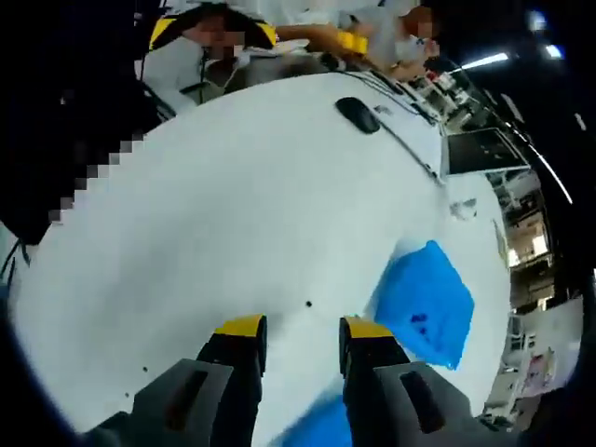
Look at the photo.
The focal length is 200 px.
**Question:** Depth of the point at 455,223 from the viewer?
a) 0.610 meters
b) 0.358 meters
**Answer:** b

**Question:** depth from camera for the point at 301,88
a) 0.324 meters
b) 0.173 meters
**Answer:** a

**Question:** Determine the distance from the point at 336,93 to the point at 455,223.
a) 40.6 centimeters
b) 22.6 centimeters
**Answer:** a

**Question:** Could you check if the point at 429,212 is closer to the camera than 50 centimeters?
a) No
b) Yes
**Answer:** b

